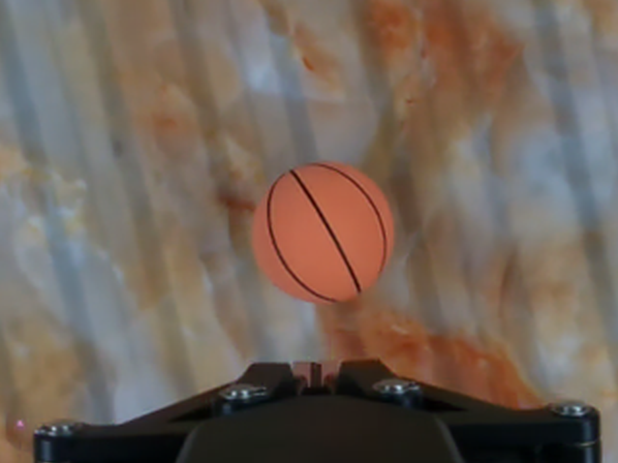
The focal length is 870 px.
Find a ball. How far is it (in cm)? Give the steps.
Position in the image: (322, 227)
Edge pixels: (252, 233), (392, 233)
Apparent span = 392 - 252 = 140 px
Real span ≈ 5.7 cm
Depth = focal length × real span / apparent span = 870 × 5.7 / 140 = 35.4 cm
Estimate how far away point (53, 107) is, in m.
0.398
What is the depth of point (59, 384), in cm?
40.8
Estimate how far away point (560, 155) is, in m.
0.403
